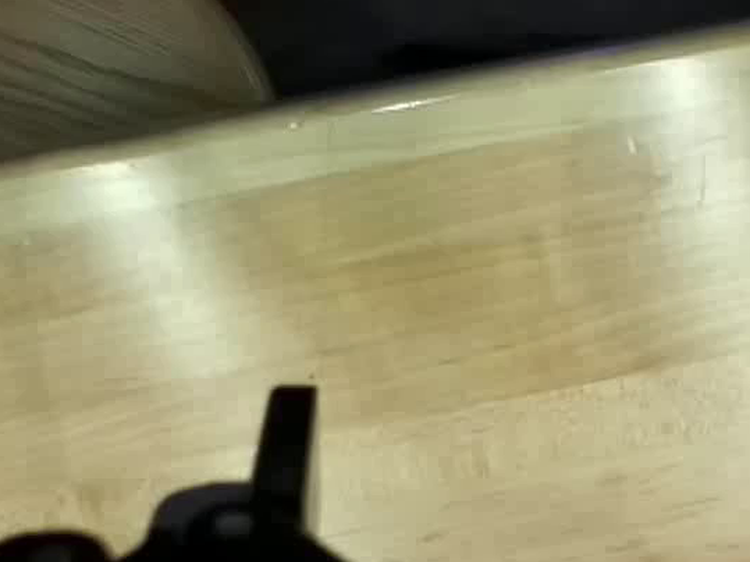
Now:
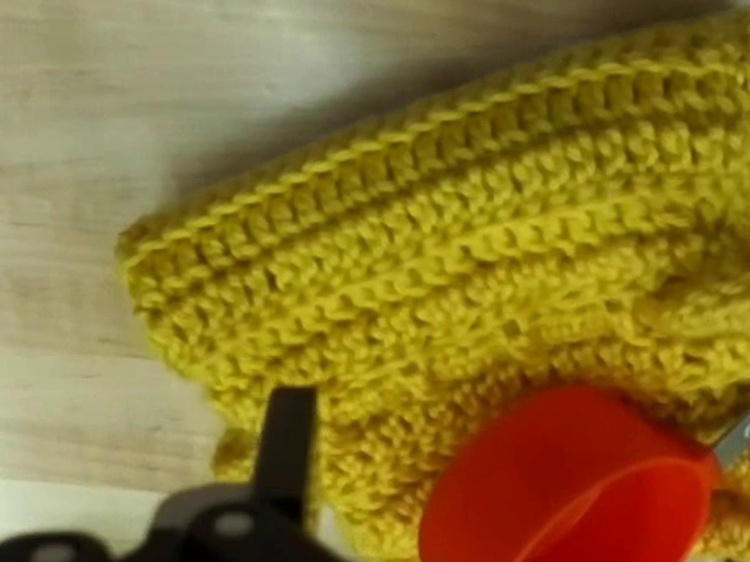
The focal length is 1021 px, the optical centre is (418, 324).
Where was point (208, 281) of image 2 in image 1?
out of view
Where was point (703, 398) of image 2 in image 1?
out of view
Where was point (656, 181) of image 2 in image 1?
out of view
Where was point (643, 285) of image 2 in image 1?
out of view
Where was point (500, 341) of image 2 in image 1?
out of view
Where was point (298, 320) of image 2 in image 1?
out of view
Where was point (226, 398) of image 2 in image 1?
out of view
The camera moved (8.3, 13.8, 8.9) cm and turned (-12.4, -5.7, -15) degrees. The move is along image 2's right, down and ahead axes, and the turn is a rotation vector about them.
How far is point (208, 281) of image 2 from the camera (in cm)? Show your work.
In image 1: out of view, so can't triangulate
Depth by eye ≈ 25.5 cm
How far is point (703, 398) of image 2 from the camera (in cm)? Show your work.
In image 1: out of view, so can't triangulate
Depth by eye ≈ 26.6 cm
